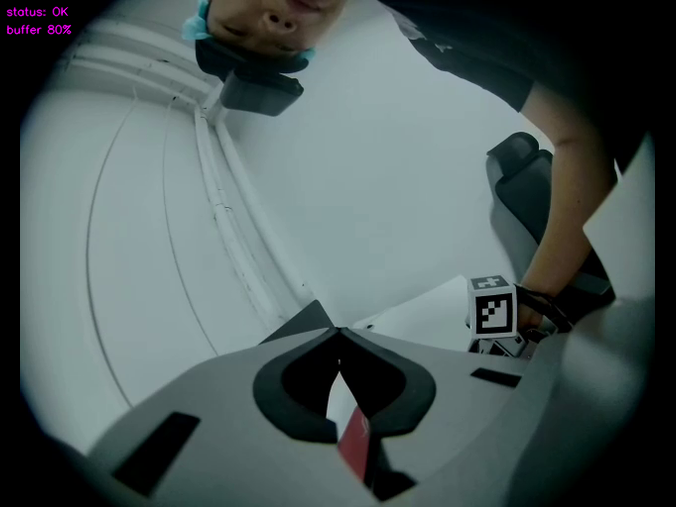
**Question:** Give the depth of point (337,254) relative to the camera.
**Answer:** about 79.6 centimetres

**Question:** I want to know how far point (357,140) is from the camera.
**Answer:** about 69.1 centimetres

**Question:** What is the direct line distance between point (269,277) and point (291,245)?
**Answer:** about 28.6 centimetres

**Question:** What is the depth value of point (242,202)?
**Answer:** about 74.5 centimetres

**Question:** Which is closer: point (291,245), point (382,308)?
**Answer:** point (382,308)

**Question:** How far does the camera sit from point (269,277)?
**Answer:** about 65.9 centimetres

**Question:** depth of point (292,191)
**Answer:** about 85.2 centimetres

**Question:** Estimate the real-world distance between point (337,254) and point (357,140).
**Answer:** about 63.8 centimetres

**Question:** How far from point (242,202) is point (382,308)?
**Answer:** about 96.7 centimetres

